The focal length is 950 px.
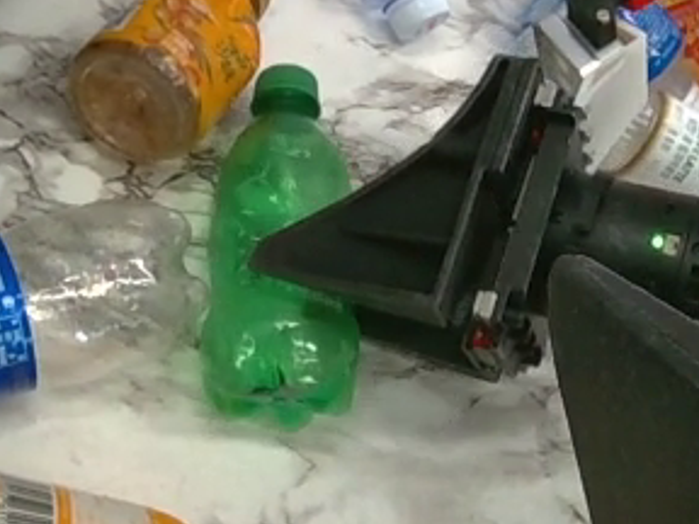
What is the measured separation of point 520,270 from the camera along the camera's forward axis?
0.319 meters

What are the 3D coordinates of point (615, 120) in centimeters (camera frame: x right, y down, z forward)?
(11.2, -6.0, 40.1)

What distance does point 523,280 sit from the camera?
1.049 feet

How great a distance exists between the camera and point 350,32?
50.9 cm

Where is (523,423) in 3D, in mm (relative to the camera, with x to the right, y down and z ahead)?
(77, 71, 436)

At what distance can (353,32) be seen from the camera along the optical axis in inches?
20.09

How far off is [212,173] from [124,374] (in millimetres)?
106

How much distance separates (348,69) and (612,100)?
0.157m

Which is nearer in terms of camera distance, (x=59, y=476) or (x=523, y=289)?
(x=523, y=289)

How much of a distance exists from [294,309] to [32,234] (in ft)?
0.325

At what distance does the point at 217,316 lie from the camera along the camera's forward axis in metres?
0.357

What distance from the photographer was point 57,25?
440 millimetres

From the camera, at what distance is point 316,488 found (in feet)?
1.267

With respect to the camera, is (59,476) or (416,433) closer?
(59,476)

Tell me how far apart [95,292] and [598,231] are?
0.574 ft

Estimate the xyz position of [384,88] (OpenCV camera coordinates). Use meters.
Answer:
(0.019, -0.092, 0.500)

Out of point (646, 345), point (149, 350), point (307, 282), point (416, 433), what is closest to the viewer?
point (646, 345)

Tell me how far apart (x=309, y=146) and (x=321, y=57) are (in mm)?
106

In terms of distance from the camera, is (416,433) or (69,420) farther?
(416,433)

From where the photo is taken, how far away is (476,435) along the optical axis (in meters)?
0.425

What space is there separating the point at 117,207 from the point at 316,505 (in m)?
0.140

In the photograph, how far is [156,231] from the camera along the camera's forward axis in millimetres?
364

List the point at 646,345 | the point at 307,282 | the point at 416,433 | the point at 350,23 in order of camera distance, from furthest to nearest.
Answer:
the point at 350,23, the point at 416,433, the point at 307,282, the point at 646,345
